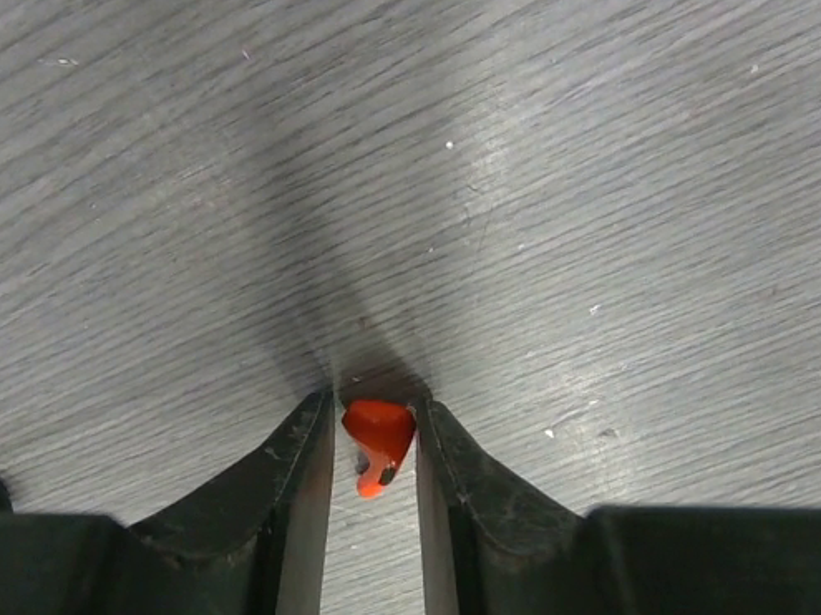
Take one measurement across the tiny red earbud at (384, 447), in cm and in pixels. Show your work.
Real size ~ 2.0 cm
Opposite edges: (373, 399), (392, 480)
Size in the image = sqrt((392 - 373)**2 + (480 - 399)**2) = 83 px
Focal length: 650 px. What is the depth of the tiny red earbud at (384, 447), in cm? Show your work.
Distance from the camera = focal length * real size / size in the image = 650 * 2.0 / 83 = 15.7 cm
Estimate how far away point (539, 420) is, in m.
0.16
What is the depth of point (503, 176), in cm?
11.9
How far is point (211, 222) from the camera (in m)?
0.12
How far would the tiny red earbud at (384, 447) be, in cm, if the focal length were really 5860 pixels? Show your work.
Distance from the camera = focal length * real size / size in the image = 5860 * 2.0 / 83 = 141.2 cm
